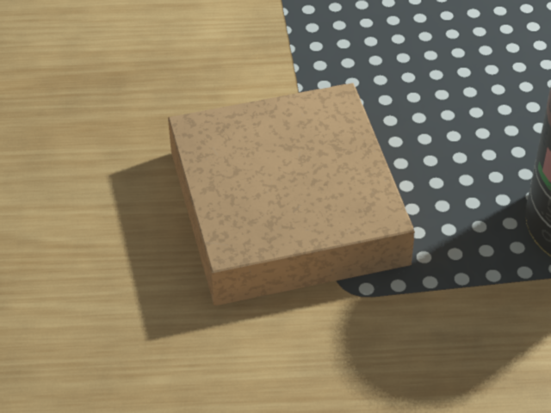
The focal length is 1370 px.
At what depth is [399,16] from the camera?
0.88 metres

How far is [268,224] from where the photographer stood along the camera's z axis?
28.72 inches

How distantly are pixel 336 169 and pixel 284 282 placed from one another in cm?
7.1

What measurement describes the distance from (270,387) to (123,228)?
0.440 feet

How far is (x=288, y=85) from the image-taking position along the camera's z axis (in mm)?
841

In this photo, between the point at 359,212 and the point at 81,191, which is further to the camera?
the point at 81,191

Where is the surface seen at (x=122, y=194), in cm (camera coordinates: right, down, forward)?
(-8.7, -0.7, 78.5)

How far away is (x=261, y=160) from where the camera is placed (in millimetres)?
759

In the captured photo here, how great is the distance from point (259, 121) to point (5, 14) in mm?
211

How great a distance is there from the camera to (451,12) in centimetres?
88.2

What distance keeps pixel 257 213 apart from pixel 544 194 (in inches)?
6.00

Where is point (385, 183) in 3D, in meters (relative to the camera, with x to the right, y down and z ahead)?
(0.060, -0.012, 0.747)

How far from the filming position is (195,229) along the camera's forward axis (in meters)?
0.75

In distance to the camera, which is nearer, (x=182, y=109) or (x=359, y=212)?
(x=359, y=212)

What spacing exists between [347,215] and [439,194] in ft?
0.24

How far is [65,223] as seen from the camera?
77.1cm

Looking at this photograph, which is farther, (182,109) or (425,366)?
(182,109)

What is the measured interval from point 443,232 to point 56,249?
0.707ft

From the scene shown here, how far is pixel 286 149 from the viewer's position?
764mm

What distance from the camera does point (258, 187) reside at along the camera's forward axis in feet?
2.45

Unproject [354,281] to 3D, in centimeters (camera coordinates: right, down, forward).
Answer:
(4.3, 4.1, 74.2)
